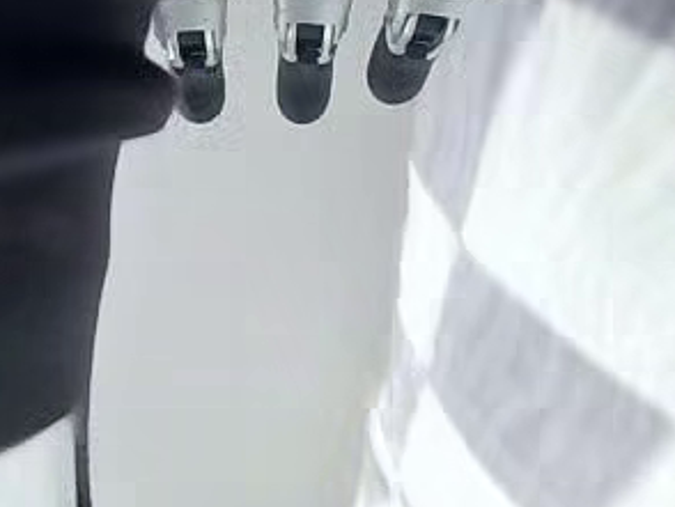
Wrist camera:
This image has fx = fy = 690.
Q1. Report the depth value at point (492, 44).
A1. Around 38.4 cm

Q2. Which of these is closer to the viewer: point (17, 281) or point (86, 466)?
A2. Point (17, 281)

Q3. How far back from point (37, 402) is point (591, 86) along the optical axis?
A3. Around 29.1 cm

Q4. For this image, determine the depth of point (499, 40).
A4. Around 37.6 cm

Q5. Say whether point (549, 115) is located less than 67 cm from the camera that shot this. Yes or no?
A5. Yes

Q6. How far off is point (549, 115) from point (591, 86)?
A6. Around 3.0 cm

